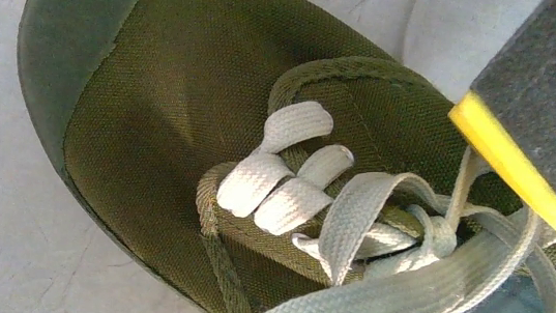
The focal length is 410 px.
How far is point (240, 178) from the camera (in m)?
0.102
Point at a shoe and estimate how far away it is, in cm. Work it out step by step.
Pixel: (198, 98)
Edge pixels: (193, 302), (441, 96)
Apparent size = sqrt((441 - 193)^2 + (302 - 96)^2) = 322 px
Physical size: about 9.4 cm
Distance from the camera = focal length * physical size / apparent size = 410 * 9.4 / 322 = 12.0 cm
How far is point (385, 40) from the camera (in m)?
0.159
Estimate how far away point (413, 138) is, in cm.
10.9
